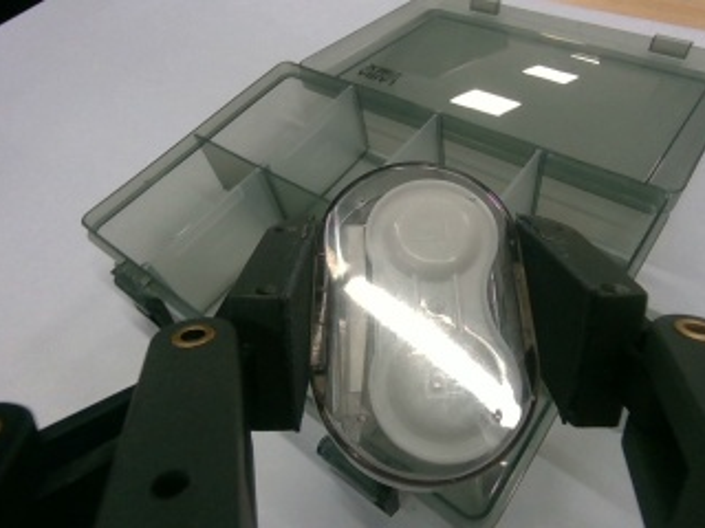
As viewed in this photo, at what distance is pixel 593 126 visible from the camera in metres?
0.238

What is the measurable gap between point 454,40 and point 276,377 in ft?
0.956

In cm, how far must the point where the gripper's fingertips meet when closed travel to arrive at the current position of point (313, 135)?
13.5

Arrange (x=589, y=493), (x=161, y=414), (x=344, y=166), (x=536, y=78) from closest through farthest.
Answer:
1. (x=161, y=414)
2. (x=589, y=493)
3. (x=344, y=166)
4. (x=536, y=78)

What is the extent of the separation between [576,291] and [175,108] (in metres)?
0.311

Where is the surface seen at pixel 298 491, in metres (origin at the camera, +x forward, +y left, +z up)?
(0.168, 0.019, -0.079)

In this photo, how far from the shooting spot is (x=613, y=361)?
0.073 m

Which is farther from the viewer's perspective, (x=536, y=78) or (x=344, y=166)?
(x=536, y=78)

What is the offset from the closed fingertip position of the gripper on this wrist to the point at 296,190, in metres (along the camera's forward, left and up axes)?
(0.088, 0.039, 0.037)

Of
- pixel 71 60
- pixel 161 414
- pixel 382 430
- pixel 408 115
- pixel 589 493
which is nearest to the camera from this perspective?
pixel 161 414

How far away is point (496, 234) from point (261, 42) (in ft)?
1.048

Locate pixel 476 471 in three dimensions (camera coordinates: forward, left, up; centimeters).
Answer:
(7.7, -2.0, -3.4)

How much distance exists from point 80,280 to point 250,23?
0.239 m

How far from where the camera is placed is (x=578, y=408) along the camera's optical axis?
0.077 metres

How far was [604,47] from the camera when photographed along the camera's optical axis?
274 mm

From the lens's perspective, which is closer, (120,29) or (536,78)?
(536,78)

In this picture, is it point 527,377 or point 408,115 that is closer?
point 527,377

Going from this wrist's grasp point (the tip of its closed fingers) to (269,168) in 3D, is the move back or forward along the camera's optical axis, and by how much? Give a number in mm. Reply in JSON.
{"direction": "forward", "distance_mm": 96}

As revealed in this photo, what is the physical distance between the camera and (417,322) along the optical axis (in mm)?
88

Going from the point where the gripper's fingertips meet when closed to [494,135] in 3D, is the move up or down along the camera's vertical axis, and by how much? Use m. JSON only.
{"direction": "up", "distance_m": 0.059}

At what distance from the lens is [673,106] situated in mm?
232

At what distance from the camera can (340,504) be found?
16.2cm

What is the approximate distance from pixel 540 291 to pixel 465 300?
0.014m

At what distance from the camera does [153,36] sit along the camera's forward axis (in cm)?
39.0

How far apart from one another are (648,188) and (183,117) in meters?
0.271

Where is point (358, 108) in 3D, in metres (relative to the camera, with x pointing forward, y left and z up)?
(0.239, -0.003, 0.077)

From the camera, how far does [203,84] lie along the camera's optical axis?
1.098 feet
